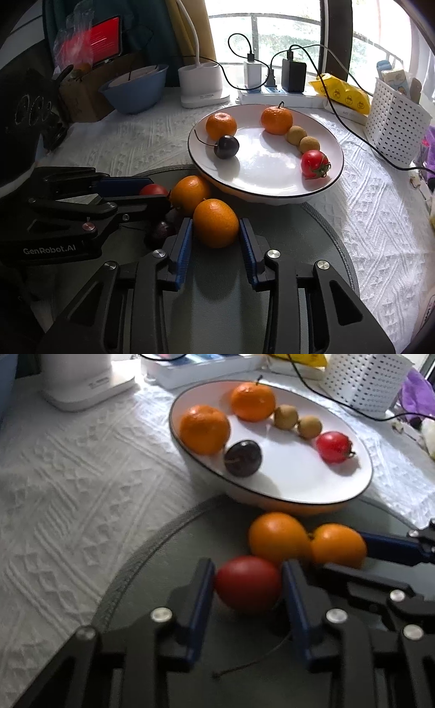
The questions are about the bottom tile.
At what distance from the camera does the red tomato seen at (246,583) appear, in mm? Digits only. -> 114
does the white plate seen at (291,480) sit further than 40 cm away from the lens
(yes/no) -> No
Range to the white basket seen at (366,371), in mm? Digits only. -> 249
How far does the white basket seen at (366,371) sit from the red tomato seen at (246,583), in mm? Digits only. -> 324
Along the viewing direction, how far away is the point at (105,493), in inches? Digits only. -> 6.5
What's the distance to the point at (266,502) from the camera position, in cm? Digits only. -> 14.5
